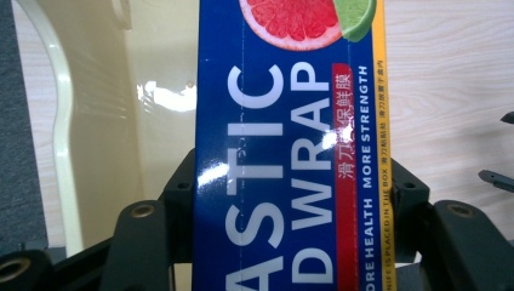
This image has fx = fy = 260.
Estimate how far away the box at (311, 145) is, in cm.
7.3
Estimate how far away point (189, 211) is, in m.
0.074
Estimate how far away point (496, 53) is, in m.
0.427
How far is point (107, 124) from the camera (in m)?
0.230
